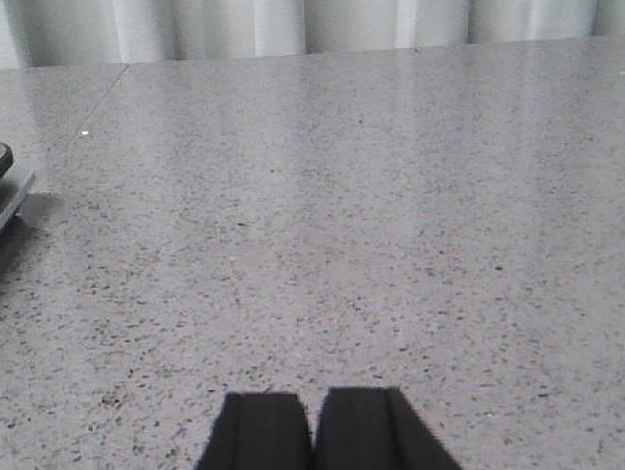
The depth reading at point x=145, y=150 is 45cm.
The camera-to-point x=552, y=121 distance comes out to 47cm.
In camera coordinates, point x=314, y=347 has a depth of 26cm.
